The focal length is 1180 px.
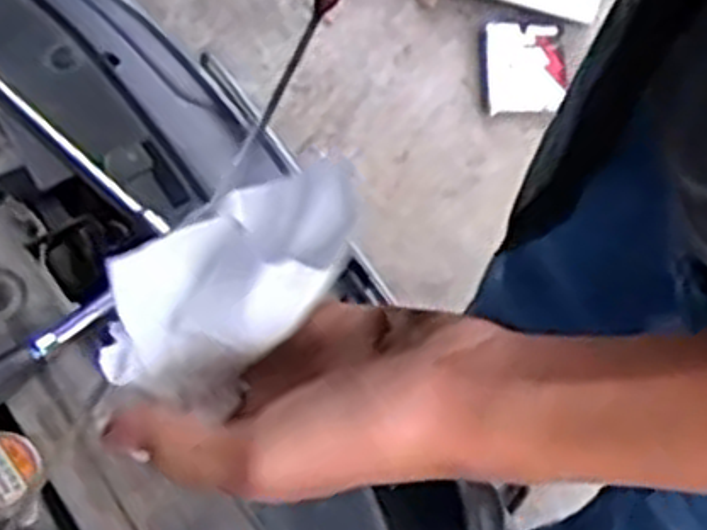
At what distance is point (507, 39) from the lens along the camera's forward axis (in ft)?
5.108

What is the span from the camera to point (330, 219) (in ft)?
1.370

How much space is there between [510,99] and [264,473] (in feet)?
4.065

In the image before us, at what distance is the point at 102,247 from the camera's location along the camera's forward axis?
68.3cm

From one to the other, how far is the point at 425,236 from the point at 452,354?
1103 mm

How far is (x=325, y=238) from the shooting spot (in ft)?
1.365

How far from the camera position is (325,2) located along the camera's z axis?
425 millimetres

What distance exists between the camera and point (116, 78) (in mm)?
786

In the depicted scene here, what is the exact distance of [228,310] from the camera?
15.97 inches

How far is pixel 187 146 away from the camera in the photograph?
0.762m

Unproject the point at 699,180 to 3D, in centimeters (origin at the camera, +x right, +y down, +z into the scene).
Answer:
(13.2, -3.2, 45.4)

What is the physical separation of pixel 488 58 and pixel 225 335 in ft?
3.940

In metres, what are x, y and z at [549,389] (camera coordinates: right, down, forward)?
(0.059, 0.038, 0.355)

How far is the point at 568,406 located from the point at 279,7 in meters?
1.309

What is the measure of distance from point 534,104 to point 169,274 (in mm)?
1183

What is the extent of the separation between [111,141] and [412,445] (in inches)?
17.27

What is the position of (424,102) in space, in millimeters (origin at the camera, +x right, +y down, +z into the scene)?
(90, -209, 1527)

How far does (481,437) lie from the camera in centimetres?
35.6
